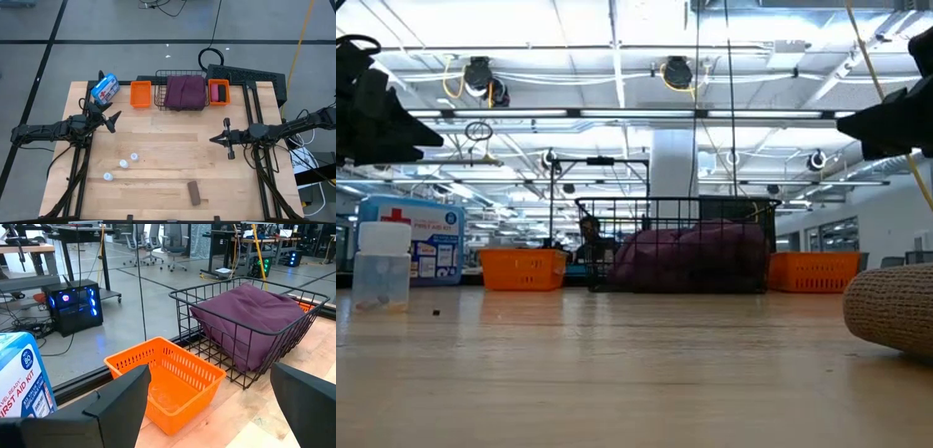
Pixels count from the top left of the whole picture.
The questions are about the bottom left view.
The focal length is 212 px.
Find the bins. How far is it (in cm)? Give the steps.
Pixel: (170, 382)
Opposite edges: (142, 343), (201, 412)
Span in the image = sqrt((201 - 142)^2 + (412 - 343)^2) = 91 px
Actual span ≈ 14.8 cm
Distance = focal length * actual span / span in the image = 212 * 14.8 / 91 = 34.5 cm
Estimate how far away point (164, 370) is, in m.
0.38
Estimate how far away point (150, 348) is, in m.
0.37
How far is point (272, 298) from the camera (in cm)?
48.5
